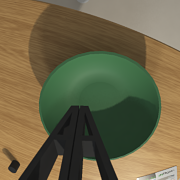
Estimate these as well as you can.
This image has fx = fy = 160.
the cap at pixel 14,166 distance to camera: 0.282 m
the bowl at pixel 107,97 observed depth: 0.229 m
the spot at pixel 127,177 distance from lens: 0.288 m
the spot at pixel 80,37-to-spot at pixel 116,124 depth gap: 0.033 m
